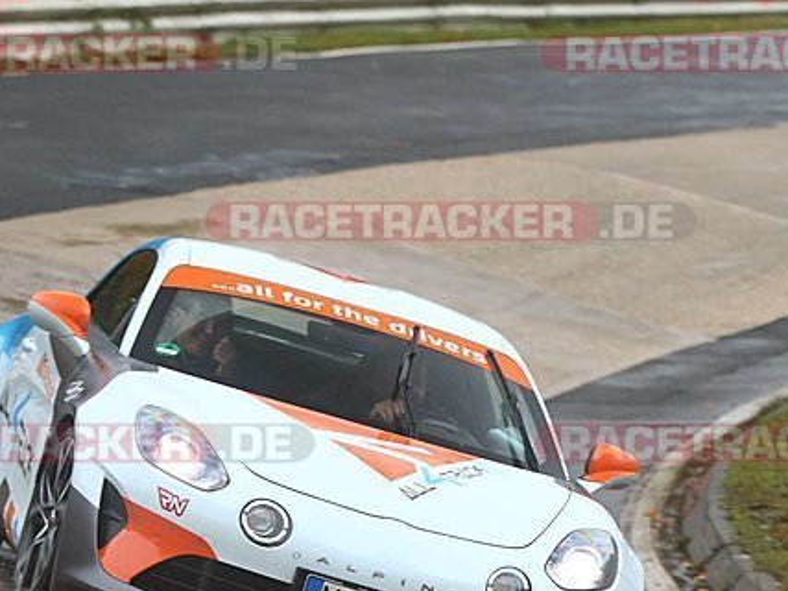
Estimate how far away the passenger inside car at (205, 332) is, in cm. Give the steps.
Edges: (208, 296), (209, 378)
Physical span ≈ 32.0 cm
Span in pixels = √((209 - 208)² + (378 - 296)²) = 82 px
Focal length ≈ 4480 px
Depth = focal length · physical span / span in pixels = 4480 · 32.0 / 82 = 1748.3 cm
